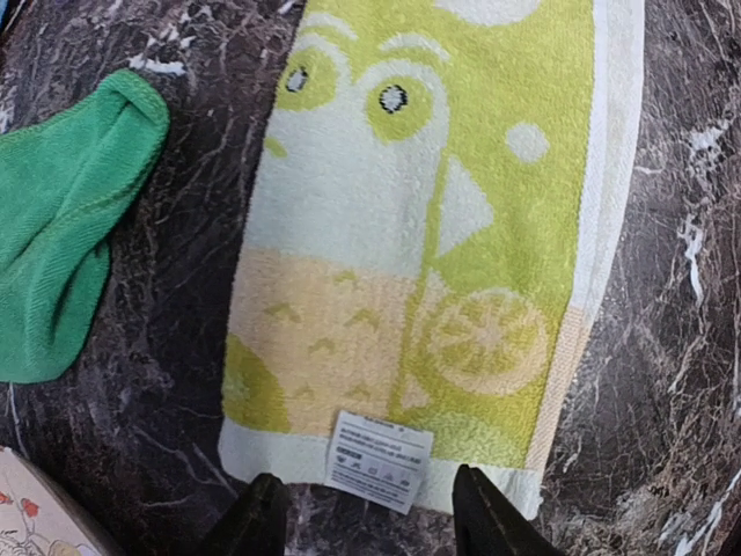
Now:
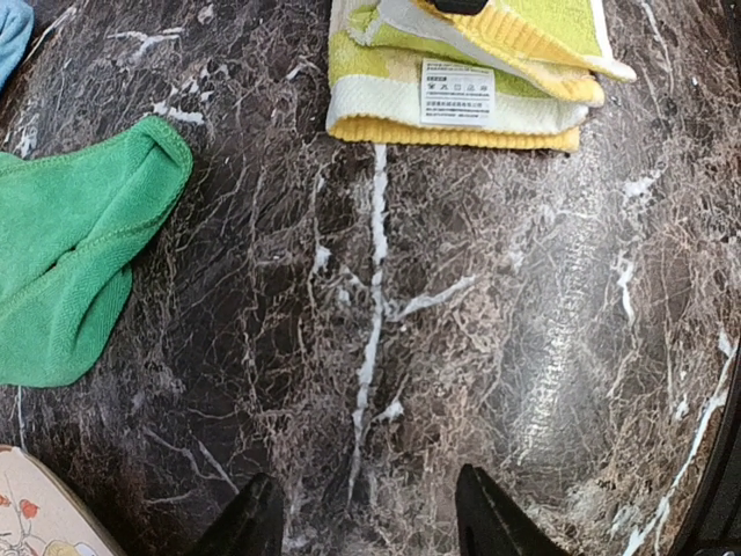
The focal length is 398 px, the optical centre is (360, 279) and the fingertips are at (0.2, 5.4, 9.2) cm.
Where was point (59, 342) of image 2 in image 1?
[33, 337]
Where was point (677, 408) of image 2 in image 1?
[740, 402]
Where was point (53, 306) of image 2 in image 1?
[26, 296]
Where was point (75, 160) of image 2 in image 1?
[46, 130]
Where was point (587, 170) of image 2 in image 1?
[648, 116]
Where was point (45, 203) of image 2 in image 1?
[18, 181]
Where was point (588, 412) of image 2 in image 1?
[647, 410]
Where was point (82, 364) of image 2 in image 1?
[63, 358]
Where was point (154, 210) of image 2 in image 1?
[127, 177]
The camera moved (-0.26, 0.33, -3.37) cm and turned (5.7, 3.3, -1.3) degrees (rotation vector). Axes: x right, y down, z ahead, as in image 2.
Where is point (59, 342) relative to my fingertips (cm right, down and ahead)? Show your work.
Match in image 1: (33, 337)
Lens distortion: too large to triangulate
Estimated depth ≈ 15.1 cm
Right of the camera ≈ -14.4 cm
Down from the camera ≈ 3.0 cm
From the fingertips = (right, down, depth) − fingertips = (-14.4, 3.0, 15.1) − (0.2, 5.4, 9.2) = (-14.6, -2.4, 5.9) cm
Between the fingers? no
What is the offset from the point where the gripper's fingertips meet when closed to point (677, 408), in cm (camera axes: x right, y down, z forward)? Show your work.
Match in image 1: (740, 402)
Lens distortion: too large to triangulate
Estimated depth ≈ 14.1 cm
Right of the camera ≈ 15.2 cm
Down from the camera ≈ 6.2 cm
From the fingertips = (right, down, depth) − fingertips = (15.2, 6.2, 14.1) − (0.2, 5.4, 9.2) = (15.0, 0.8, 4.9) cm
Between the fingers? no
